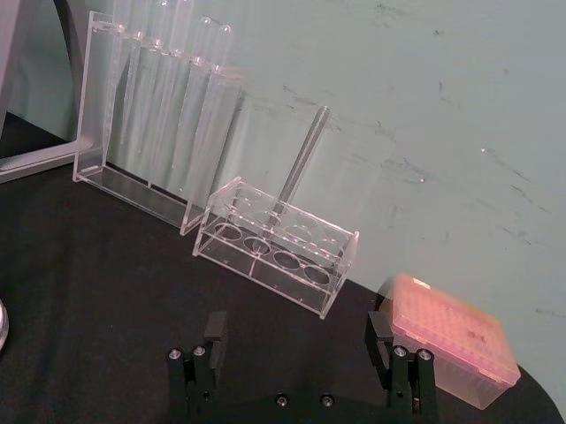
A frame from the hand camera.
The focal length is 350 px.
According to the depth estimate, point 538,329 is 39.0cm from the camera.
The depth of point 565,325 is 38.0cm.
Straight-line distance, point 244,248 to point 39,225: 20.0cm.
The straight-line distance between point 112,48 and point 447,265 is 43.3cm.
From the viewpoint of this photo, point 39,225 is 32.6cm away.
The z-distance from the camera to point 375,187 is 38.5cm.
